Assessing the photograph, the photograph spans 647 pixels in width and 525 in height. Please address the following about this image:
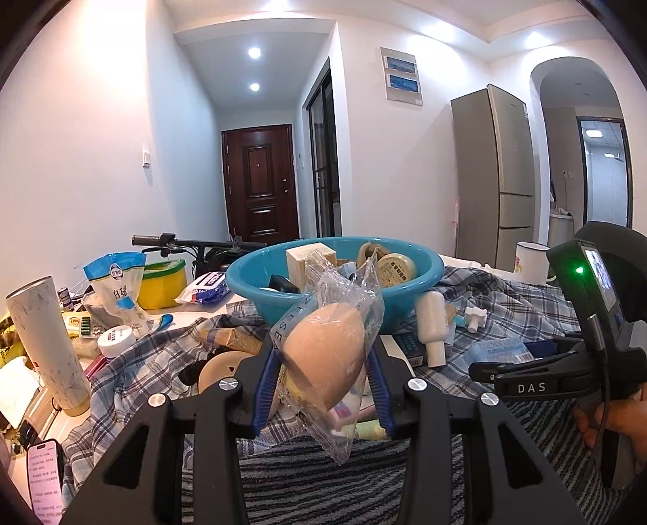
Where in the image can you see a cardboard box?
(301, 259)

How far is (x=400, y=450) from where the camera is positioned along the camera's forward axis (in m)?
0.141

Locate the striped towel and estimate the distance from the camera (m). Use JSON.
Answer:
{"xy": [323, 485], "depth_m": 0.118}

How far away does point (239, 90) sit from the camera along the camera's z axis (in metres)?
2.512

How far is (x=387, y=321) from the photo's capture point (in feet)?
0.986

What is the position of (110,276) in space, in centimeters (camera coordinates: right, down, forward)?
(-33.7, 0.6, 28.6)

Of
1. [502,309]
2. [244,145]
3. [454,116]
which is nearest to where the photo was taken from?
[502,309]

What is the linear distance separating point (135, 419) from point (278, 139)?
4349 mm

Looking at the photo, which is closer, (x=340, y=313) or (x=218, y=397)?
(x=218, y=397)

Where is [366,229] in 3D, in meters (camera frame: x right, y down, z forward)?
(0.304, -0.299, 1.687)

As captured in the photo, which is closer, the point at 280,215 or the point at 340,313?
the point at 340,313

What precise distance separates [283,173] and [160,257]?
3.127 m

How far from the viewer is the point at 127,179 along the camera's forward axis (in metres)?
0.839

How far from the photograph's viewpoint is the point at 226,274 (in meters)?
0.349

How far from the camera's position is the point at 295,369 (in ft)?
0.324

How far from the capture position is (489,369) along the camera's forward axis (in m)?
0.165

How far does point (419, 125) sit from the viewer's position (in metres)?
1.533

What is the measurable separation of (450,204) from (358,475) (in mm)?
2032

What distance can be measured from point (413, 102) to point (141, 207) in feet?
6.354

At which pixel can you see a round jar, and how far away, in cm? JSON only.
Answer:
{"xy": [396, 267], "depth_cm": 38.6}
